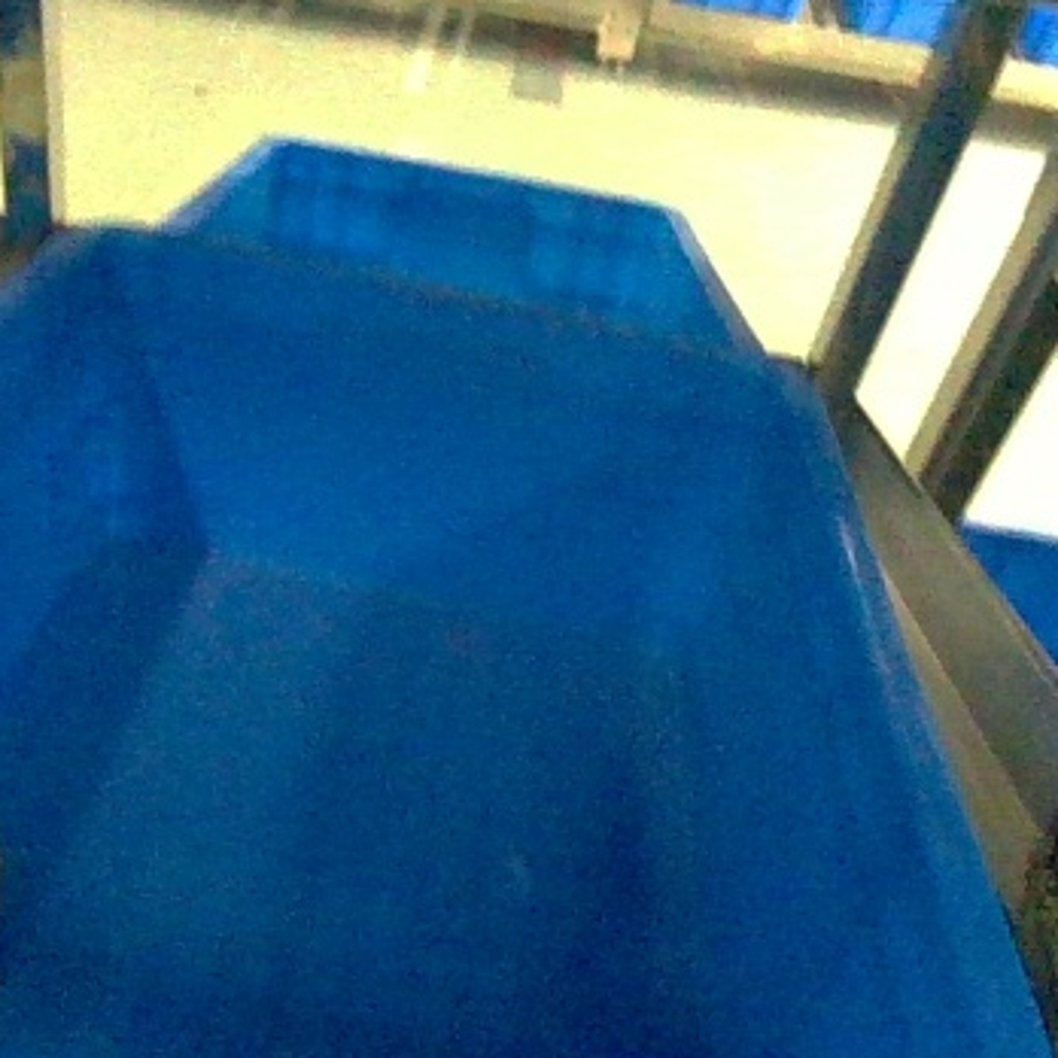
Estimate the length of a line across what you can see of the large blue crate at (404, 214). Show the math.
True size ≈ 33.3 cm
Edge pixels: (225, 174), (721, 285)
Apparent size = √((721 - 225)² + (285 - 174)²) = 508 px
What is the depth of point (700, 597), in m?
0.571
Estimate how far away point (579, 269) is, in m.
0.941
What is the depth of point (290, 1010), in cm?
41.6
